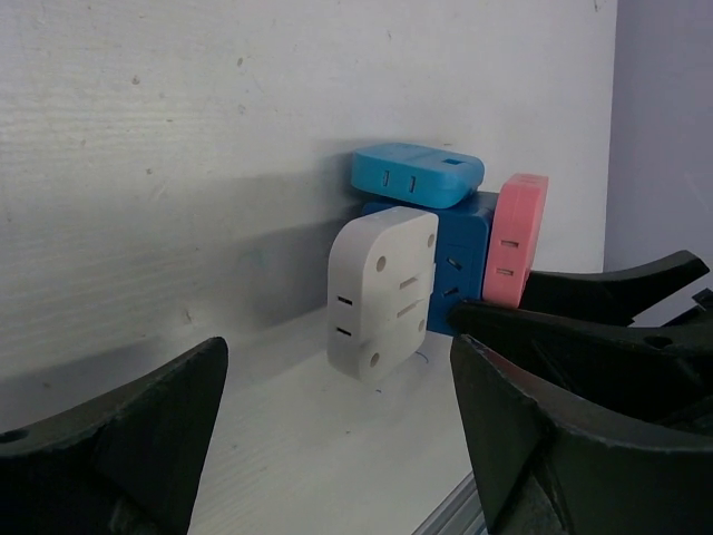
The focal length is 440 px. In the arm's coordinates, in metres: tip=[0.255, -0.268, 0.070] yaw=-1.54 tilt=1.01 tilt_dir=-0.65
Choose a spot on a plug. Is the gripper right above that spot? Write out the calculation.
Plug: pixel (379, 291)
Where the gripper would land: (243, 314)
Gap right in the picture ~ 0.019 m
Gap up in the picture ~ 0.015 m
Picture right, in the arm's axes = (cos(yaw), sin(yaw)) = (cos(-1.54), sin(-1.54)) = (0.031, -1.000)
Picture up, in the arm's axes = (-sin(yaw), cos(yaw)) = (1.000, 0.031)
Move = gap right * picture right + gap up * picture up = 0.019 * (0.031, -1.000) + 0.015 * (1.000, 0.031) = (0.016, -0.019) m
Target = tip + move = (0.255, -0.268) + (0.016, -0.019) = (0.271, -0.287) m
Distance to move = sqrt(0.016**2 + (-0.019)**2) = 0.025 m
Lined up (within 0.02 m)? 0.025 >= 0.02, so no
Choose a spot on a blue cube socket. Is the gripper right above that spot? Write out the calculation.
Blue cube socket: pixel (462, 262)
Where the gripper would land: (243, 314)
Gap right in the picture ~ 0.069 m
Gap up in the picture ~ 0.024 m
Picture right, in the arm's axes = (cos(yaw), sin(yaw)) = (cos(-1.54), sin(-1.54)) = (0.031, -1.000)
Picture up, in the arm's axes = (-sin(yaw), cos(yaw)) = (1.000, 0.031)
Move = gap right * picture right + gap up * picture up = 0.069 * (0.031, -1.000) + 0.024 * (1.000, 0.031) = (0.026, -0.068) m
Target = tip + move = (0.255, -0.268) + (0.026, -0.068) = (0.281, -0.336) m
Distance to move = sqrt(0.026**2 + (-0.068)**2) = 0.073 m
Lined up (within 0.02 m)? 0.073 >= 0.02, so no
